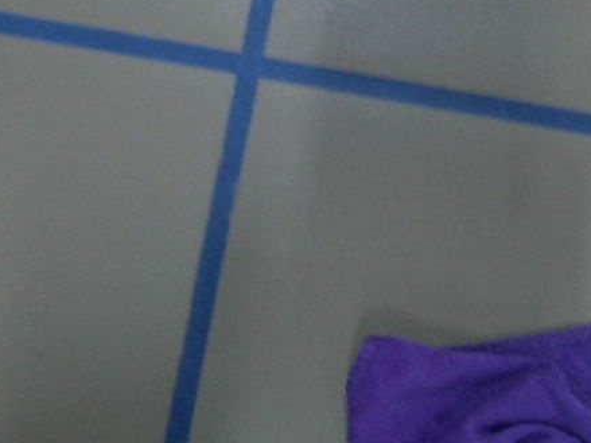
Operator: Depth reading at point <373, 32> (centimeters)? Answer in JSON.
Robot: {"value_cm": 27.7}
Operator: How far back from the lens is point <267, 248> (centimeters)? Answer in JSON.
Robot: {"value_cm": 27.0}
Operator: what depth is point <63, 12> at
In centimeters, please. Answer in JSON.
Robot: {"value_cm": 28.1}
Operator: what is distance between point <267, 248> and point <189, 8>
In centimeters, please. Answer in JSON.
Robot: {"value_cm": 11.0}
Operator: What's the spatial distance between point <564, 197> and point <115, 41> (centimeters)? Answer in JSON.
Robot: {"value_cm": 20.8}
Operator: I'd like to know the distance between point <59, 302> and point <373, 32>. In centimeters, please. Answer in JSON.
Robot: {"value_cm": 17.8}
Operator: Estimate the camera's range to point <115, 41>. In centimeters, please. Answer in JSON.
Robot: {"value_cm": 27.9}
